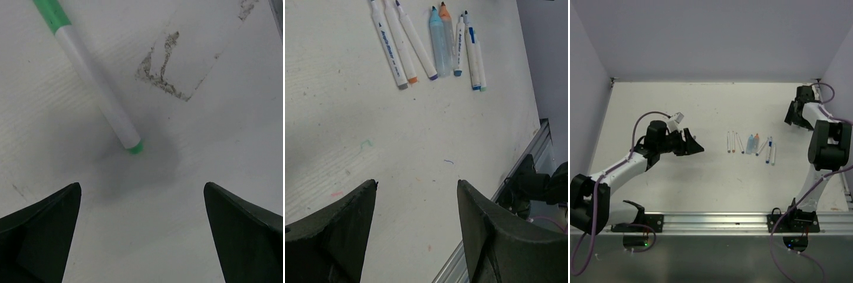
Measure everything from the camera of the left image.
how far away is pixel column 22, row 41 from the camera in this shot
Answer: 14.4 centimeters
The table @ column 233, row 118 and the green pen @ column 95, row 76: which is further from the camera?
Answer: The table
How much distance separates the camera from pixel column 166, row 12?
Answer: 15.3 centimeters
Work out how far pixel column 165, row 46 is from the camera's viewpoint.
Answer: 15.9 centimeters
